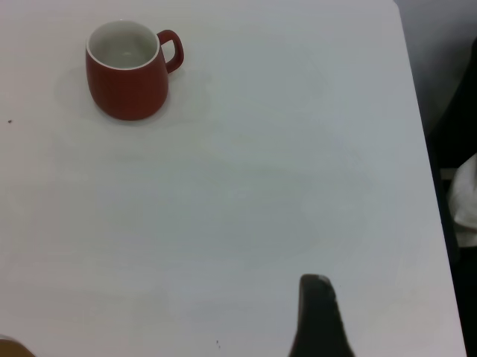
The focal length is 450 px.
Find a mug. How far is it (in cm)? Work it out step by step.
Pixel: (128, 70)
Endpoints: (119, 118), (141, 24)
Apparent span = sqrt((141 - 119)^2 + (118 - 24)^2) = 97 px
Real span ≈ 11.2 cm
Depth = focal length * real span / apparent span = 450 * 11.2 / 97 = 52.0 cm
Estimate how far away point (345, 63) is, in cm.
62.4
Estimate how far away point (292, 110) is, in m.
0.576
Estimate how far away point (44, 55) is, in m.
0.578
